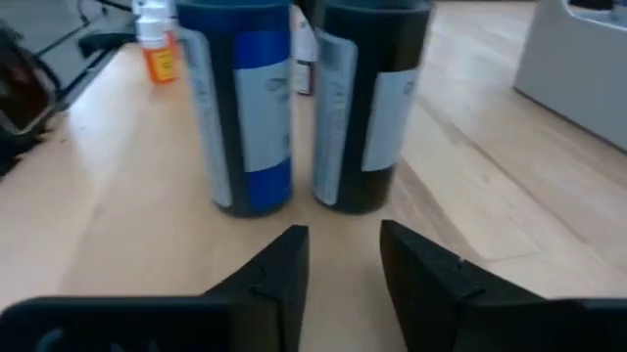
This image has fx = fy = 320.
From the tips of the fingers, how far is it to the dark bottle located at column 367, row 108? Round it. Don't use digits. Four centimetres.
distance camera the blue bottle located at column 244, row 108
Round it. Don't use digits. Ten centimetres.
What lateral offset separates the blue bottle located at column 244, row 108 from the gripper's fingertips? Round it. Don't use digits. Three centimetres to the left.
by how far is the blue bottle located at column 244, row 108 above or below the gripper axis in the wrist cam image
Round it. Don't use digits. Four centimetres up.
